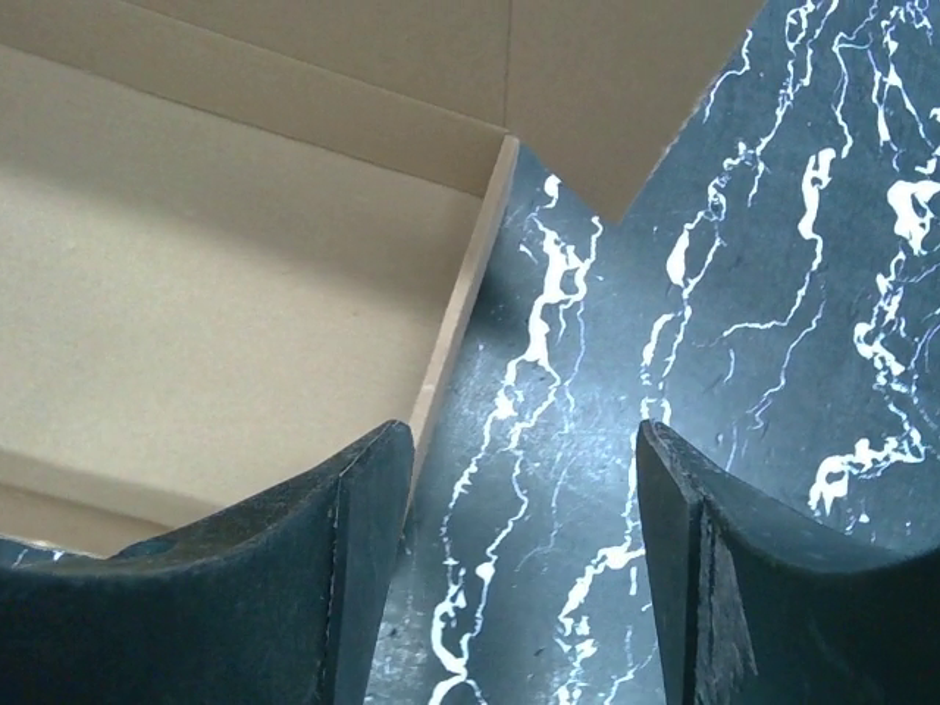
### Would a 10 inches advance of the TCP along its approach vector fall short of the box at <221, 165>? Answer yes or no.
No.

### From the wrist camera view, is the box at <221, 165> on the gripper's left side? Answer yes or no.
Yes.

